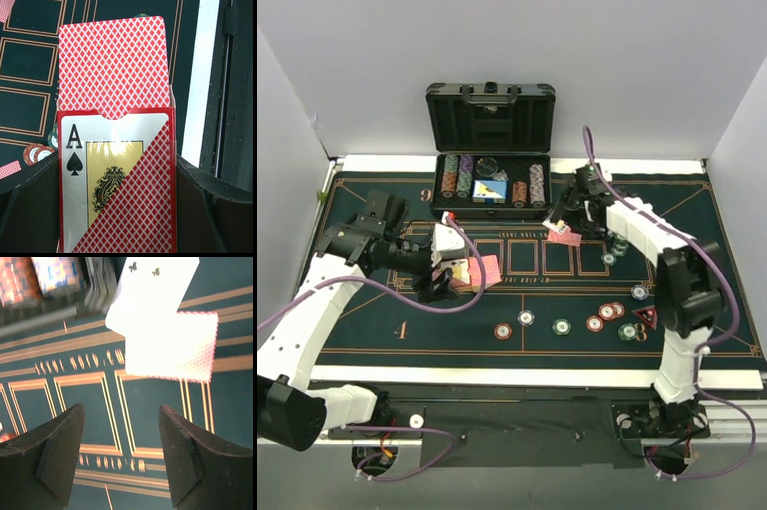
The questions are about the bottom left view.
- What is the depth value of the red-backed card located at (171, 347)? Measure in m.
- 0.204 metres.
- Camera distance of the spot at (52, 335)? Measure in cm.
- 25.4 centimetres.
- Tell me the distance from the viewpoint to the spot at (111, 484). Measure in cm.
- 29.1 centimetres.
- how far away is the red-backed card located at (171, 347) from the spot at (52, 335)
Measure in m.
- 0.145 metres.
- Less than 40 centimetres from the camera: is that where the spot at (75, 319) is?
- Yes.
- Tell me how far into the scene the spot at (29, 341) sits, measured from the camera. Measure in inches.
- 10.6 inches.
